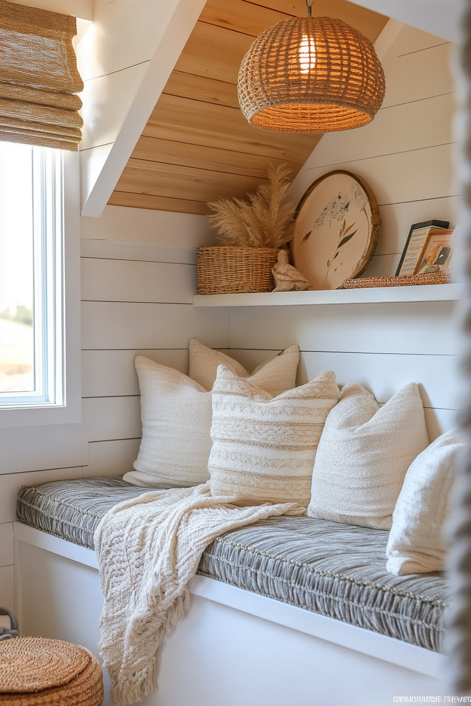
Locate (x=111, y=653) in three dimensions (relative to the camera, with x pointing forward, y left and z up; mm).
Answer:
(1911, 349, -848)

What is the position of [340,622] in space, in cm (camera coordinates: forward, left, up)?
(149, -23, -59)

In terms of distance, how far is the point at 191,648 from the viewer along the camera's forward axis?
1.82 m

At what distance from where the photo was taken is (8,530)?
242 cm

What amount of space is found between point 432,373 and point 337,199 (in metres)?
0.79

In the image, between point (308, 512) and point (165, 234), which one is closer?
point (308, 512)

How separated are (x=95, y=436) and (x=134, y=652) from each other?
932 mm

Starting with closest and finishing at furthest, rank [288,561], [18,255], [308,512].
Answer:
[288,561]
[308,512]
[18,255]

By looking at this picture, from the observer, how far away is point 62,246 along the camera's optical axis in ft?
8.16

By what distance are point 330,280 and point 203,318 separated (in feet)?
2.11

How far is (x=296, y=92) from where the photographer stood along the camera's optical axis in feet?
5.34

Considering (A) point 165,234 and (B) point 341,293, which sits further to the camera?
(A) point 165,234

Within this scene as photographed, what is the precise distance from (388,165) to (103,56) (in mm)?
1076

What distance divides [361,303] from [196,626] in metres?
1.14

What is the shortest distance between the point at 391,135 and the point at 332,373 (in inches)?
33.6

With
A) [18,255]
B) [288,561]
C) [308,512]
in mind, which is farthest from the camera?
[18,255]

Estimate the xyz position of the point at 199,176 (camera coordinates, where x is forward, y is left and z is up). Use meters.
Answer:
(2.68, 0.14, 0.70)

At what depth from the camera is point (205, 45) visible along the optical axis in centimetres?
224

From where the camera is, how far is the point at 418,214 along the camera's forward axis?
227cm

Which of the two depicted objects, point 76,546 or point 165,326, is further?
point 165,326

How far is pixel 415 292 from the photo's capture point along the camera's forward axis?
2.03m

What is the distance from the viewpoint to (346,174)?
2.50 meters

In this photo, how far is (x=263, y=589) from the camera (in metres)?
1.66
